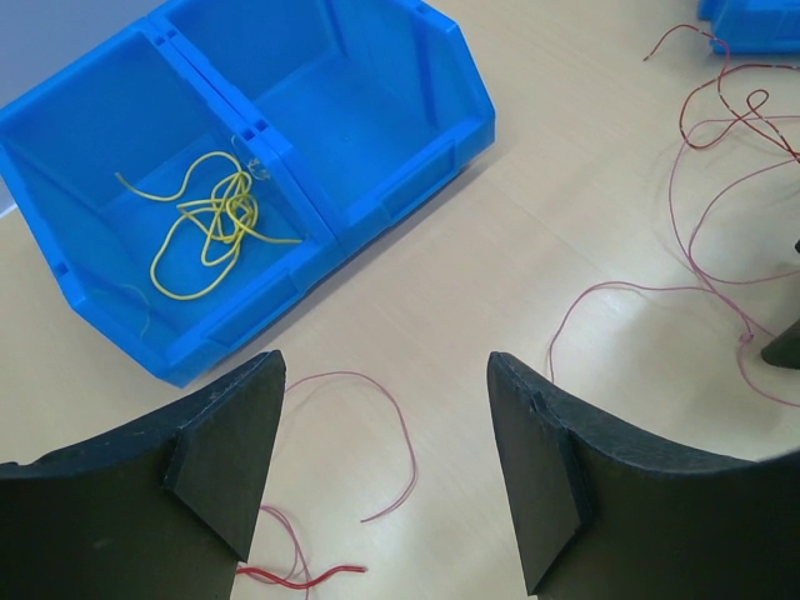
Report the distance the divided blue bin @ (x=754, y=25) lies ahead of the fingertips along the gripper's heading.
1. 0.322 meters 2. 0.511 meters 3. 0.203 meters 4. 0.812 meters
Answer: 1. 0.322 meters
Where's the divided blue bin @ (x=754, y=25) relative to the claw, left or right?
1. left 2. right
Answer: 2. right
